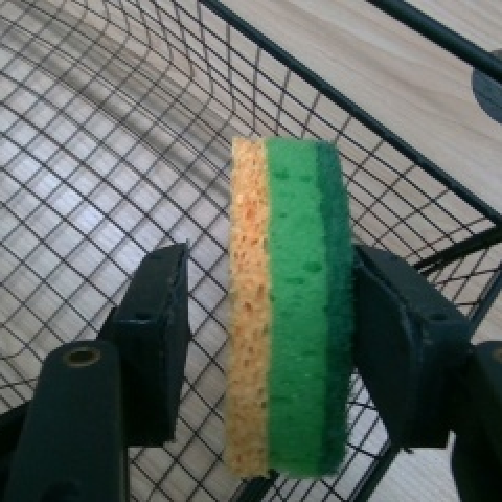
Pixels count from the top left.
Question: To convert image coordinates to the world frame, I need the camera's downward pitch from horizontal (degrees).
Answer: ~74°

